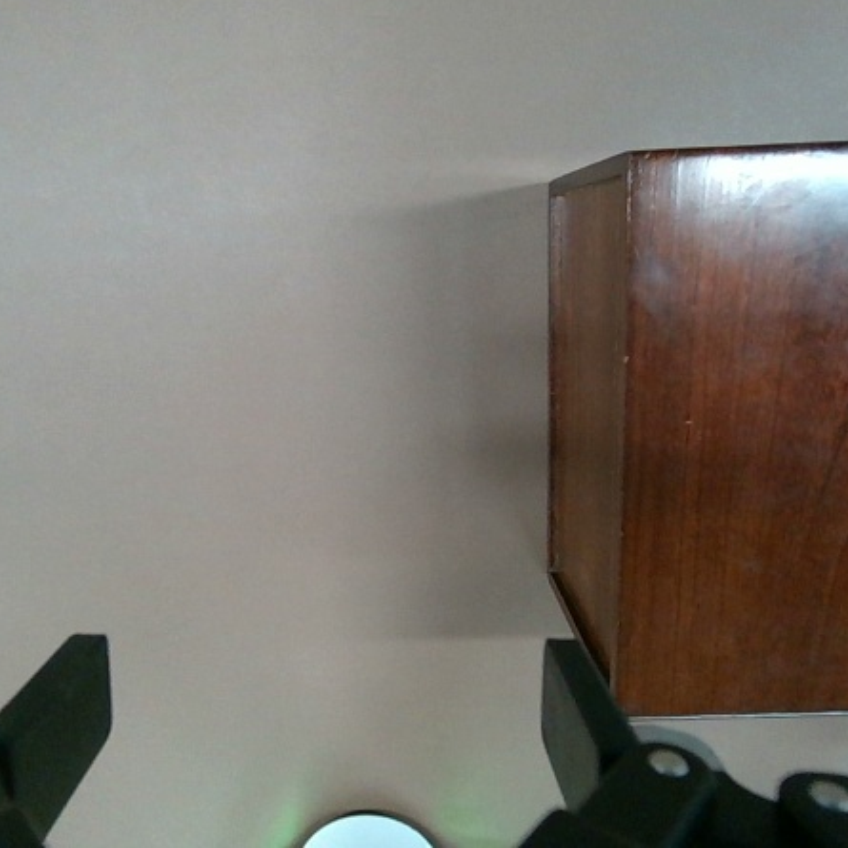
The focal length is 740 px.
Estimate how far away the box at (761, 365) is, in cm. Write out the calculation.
Physical span ≈ 33.9 cm
Endpoints: (761, 149), (761, 711)
Apparent span = 711 − 149 = 562 px
Depth = focal length × physical span / apparent span = 740 × 33.9 / 562 = 44.6 cm
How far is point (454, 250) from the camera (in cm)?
61.8
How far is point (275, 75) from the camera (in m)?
0.595
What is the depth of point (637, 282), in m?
0.410
